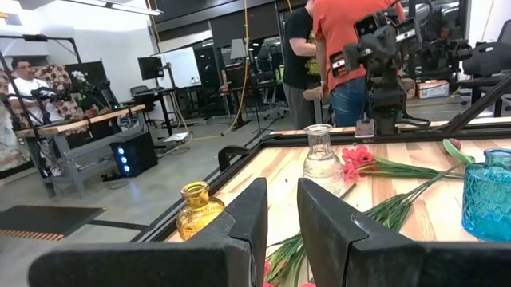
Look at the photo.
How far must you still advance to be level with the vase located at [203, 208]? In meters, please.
0.180 m
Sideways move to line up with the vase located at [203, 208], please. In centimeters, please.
left by 7.9 cm
